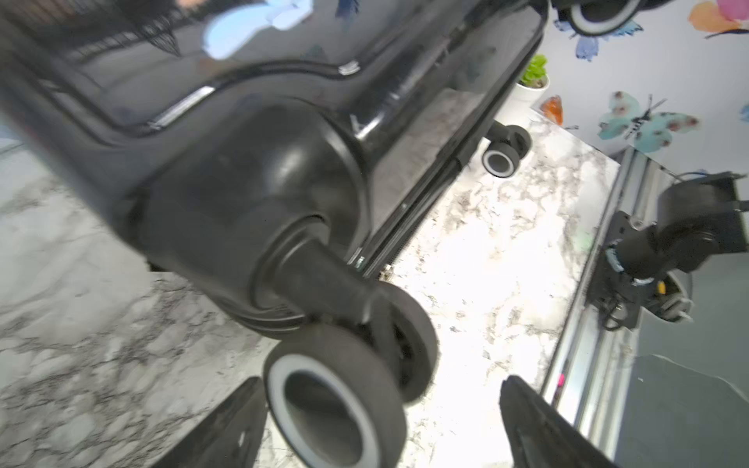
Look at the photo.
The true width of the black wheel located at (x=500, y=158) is 2.0 inches.
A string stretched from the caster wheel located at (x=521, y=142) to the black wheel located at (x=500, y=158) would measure 1.4 inches.
